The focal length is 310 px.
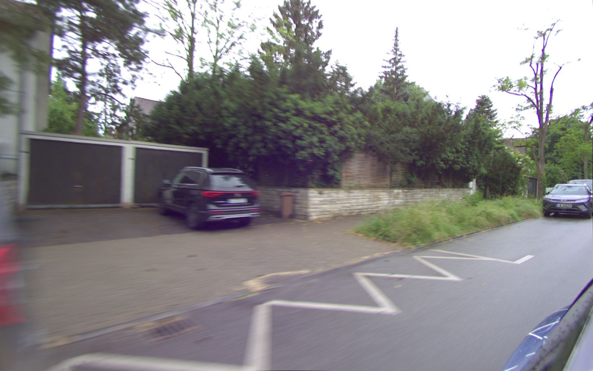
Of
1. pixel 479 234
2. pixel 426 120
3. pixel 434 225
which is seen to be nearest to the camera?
pixel 434 225

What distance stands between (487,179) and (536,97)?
6.86 meters

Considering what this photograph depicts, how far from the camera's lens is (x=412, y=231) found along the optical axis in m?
7.96

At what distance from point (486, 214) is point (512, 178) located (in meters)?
19.4

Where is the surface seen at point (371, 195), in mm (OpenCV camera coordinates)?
(3411, 558, 13255)

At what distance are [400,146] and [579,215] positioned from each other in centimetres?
1010

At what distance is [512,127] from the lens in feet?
75.3

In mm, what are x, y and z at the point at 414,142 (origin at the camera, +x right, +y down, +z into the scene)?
(6196, -1956, 15587)

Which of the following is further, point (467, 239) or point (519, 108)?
point (519, 108)

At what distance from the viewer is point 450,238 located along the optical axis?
8.55 metres

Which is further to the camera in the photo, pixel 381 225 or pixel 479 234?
pixel 479 234

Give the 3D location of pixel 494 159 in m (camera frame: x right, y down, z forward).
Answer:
(16.35, -1.73, 24.78)

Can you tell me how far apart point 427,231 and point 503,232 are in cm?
345

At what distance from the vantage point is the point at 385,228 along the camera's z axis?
27.1 feet

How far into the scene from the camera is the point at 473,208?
12.2 meters

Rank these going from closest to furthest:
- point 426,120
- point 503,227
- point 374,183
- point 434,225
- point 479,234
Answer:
point 434,225 → point 479,234 → point 503,227 → point 374,183 → point 426,120

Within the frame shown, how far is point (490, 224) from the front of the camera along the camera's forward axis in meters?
11.1

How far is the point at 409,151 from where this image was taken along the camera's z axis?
1403 cm

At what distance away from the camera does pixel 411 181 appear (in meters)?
16.1

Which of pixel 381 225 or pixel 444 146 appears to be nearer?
pixel 381 225

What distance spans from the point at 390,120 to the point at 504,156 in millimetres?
15237

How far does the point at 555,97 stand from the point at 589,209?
39.9 feet

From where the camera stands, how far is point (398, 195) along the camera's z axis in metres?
14.7
